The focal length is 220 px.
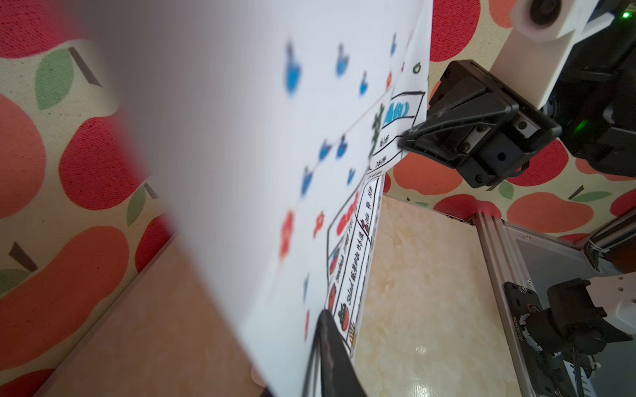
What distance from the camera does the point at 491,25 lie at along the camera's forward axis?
1.366 feet

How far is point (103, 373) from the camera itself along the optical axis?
318mm

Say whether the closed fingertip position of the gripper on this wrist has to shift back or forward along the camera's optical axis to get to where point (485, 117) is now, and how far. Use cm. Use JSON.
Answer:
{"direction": "forward", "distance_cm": 7.4}

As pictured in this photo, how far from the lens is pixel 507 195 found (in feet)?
2.03

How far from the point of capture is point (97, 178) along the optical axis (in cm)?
31.9

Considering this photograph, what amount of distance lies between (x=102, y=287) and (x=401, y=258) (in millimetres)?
581

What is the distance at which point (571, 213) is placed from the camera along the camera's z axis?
23.73 inches

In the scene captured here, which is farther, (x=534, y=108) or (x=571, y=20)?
(x=534, y=108)

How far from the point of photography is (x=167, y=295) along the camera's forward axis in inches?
15.49

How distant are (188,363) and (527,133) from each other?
484 mm

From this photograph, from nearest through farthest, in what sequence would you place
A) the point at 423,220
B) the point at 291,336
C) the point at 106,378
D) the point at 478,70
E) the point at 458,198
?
the point at 291,336, the point at 478,70, the point at 106,378, the point at 423,220, the point at 458,198

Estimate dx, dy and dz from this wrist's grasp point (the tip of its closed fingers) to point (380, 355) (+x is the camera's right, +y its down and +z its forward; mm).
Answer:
(118, 214, 295)

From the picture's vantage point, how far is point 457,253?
56.6 centimetres

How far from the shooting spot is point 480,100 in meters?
0.17

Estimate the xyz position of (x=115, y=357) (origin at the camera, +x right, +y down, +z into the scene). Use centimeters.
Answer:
(-29.5, 22.8, 33.1)

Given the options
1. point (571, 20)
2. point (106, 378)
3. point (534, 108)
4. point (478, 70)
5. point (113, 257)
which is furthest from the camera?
point (113, 257)

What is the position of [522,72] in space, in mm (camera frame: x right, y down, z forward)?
(164, -90, 174)

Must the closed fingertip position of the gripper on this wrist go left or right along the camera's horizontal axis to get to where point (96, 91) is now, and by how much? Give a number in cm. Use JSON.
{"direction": "left", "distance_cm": 28.3}

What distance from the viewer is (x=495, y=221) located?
66.1cm

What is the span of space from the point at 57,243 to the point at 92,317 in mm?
149

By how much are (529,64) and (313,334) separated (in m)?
0.23

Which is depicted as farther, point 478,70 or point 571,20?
point 478,70

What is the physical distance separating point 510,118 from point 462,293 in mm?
456

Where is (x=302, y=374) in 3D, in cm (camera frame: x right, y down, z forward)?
(-0.4, 5.4, 7.2)

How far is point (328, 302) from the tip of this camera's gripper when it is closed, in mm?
9
